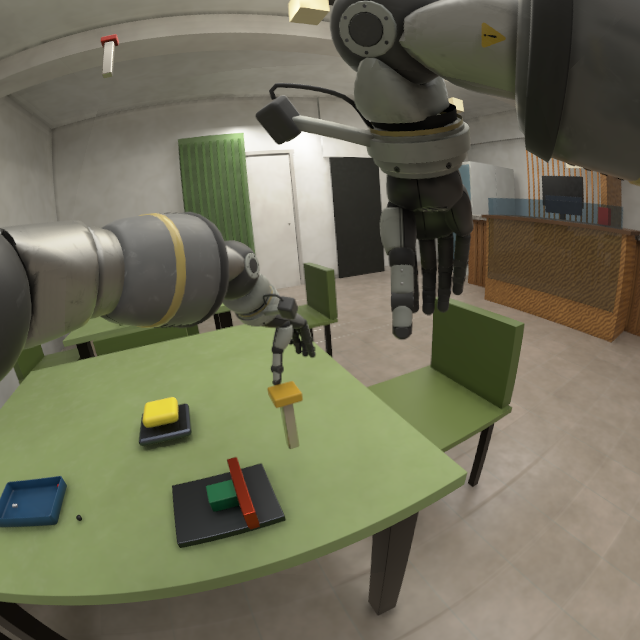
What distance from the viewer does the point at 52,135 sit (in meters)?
3.104

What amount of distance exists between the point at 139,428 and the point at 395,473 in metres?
0.606

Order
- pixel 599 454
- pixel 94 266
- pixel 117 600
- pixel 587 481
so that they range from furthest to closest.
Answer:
pixel 599 454, pixel 587 481, pixel 117 600, pixel 94 266

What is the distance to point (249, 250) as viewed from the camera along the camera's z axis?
1.232 ft

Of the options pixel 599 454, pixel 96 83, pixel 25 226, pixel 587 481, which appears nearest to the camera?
pixel 25 226

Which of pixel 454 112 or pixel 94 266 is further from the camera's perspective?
pixel 94 266

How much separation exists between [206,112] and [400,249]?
5.213 m

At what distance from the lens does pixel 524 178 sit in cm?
498.5

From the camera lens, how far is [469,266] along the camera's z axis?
14.970 feet

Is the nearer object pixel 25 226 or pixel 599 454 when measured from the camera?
pixel 25 226

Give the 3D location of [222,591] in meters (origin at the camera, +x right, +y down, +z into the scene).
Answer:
(-0.356, 0.990, 0.854)

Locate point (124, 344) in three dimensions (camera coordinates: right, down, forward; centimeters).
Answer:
(-85.5, 10.7, 124.1)

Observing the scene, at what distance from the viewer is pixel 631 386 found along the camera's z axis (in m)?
1.595

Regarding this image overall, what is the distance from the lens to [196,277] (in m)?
0.258

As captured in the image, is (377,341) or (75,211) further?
(75,211)

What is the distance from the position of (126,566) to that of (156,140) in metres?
5.094

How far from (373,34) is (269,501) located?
22.67 inches

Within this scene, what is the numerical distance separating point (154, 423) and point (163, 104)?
16.477 feet

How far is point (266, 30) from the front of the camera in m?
2.059

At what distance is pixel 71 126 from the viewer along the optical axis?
10.506 feet

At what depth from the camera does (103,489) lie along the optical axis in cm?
48.6

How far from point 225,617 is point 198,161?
16.314ft

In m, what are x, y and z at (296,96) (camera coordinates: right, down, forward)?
(-0.384, -3.651, 4.426)
